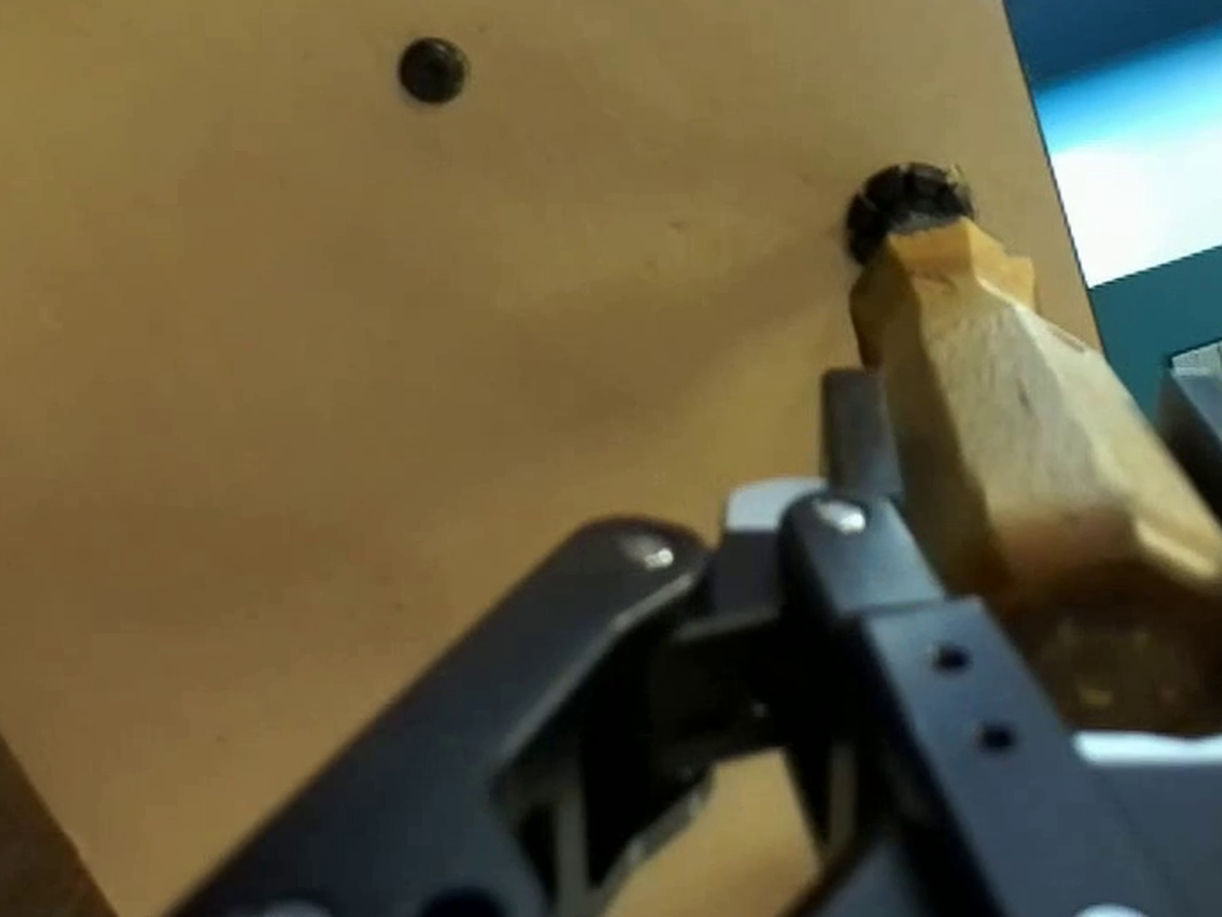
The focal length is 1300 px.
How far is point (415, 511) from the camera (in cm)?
32.3
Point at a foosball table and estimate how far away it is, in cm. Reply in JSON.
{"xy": [348, 378], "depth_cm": 31.1}
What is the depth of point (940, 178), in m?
0.284
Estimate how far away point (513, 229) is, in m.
0.299
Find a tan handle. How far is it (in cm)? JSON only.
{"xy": [1065, 485], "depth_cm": 13.4}
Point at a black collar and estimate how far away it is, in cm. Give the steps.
Position in the image: (889, 206)
Edges: (844, 230), (964, 179)
Span in the image = √((964 - 844)² + (230 - 179)²) = 130 px
Physical span ≈ 2.9 cm
Depth = focal length × physical span / span in the image = 1300 × 2.9 / 130 = 29.0 cm
